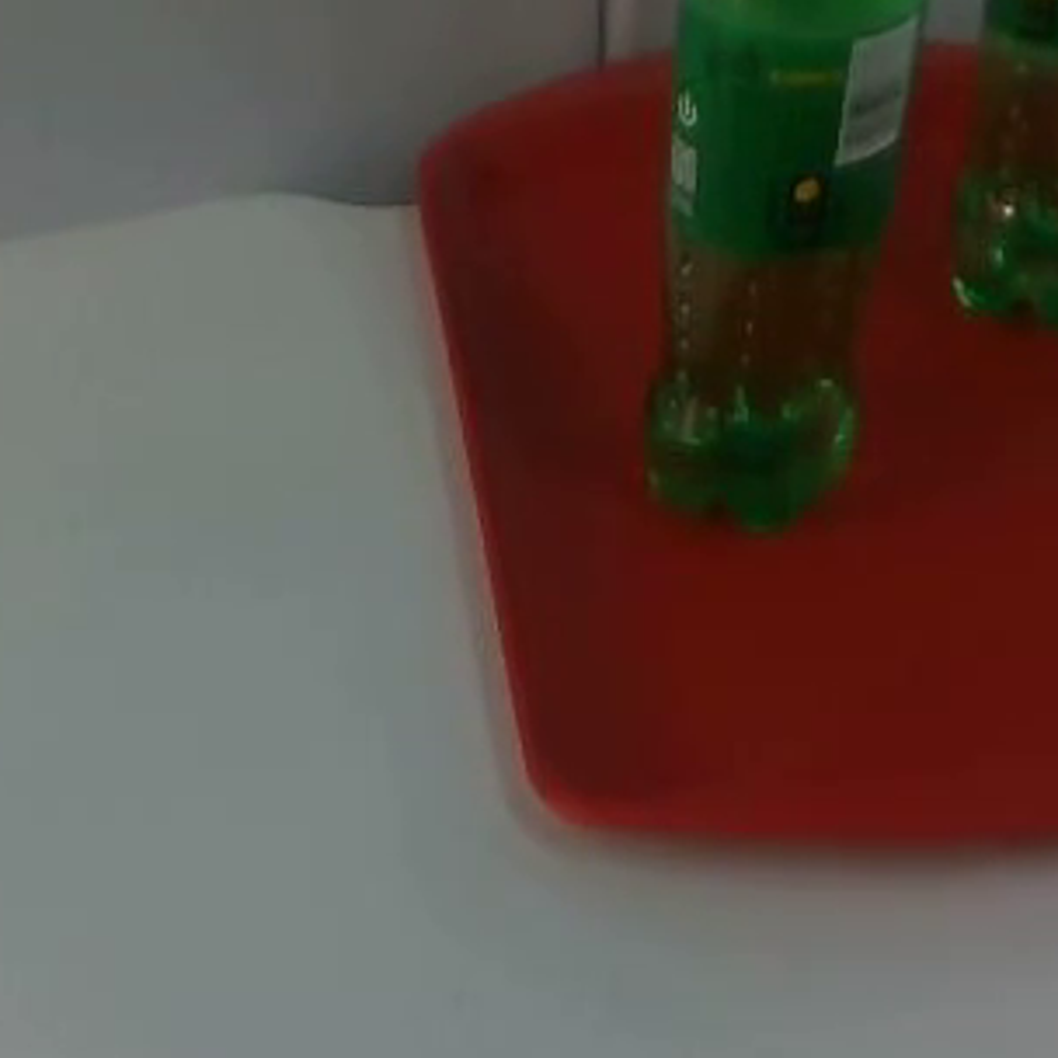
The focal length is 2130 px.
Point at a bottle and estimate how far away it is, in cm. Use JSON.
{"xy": [798, 22], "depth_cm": 51.4}
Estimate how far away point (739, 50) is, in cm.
52.1
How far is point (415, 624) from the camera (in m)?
0.61
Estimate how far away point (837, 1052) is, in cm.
50.3
